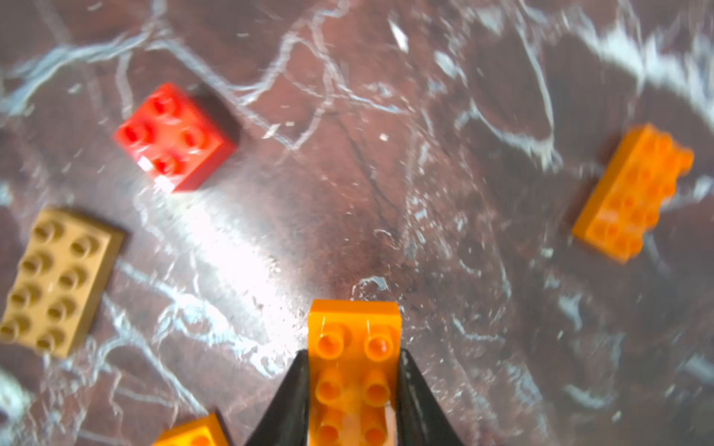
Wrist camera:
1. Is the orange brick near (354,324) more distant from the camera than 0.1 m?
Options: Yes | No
No
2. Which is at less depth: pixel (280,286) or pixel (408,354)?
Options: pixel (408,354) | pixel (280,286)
pixel (408,354)
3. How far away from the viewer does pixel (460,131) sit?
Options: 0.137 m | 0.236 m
0.137 m
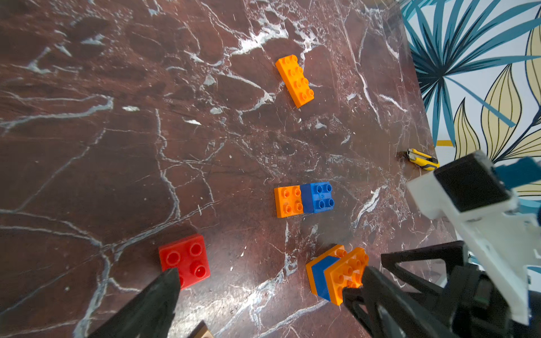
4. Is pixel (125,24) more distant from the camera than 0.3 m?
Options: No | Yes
No
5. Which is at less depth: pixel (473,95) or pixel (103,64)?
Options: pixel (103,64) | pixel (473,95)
pixel (103,64)
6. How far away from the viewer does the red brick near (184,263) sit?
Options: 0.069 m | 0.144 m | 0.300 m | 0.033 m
0.144 m
